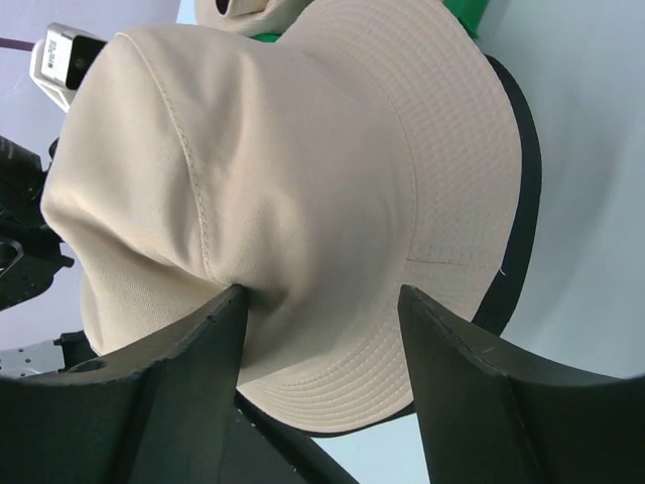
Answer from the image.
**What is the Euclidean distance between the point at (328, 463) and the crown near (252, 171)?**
353 mm

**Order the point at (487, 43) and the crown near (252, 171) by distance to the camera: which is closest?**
the crown near (252, 171)

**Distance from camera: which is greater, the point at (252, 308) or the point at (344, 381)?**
the point at (344, 381)

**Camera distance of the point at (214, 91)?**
134 mm

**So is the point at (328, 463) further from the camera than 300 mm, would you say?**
yes

